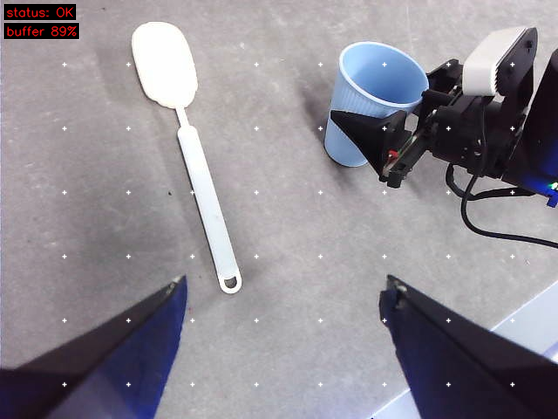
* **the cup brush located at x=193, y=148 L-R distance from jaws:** left: 90 millimeters
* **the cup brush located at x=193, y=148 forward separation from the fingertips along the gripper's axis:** 270 millimeters
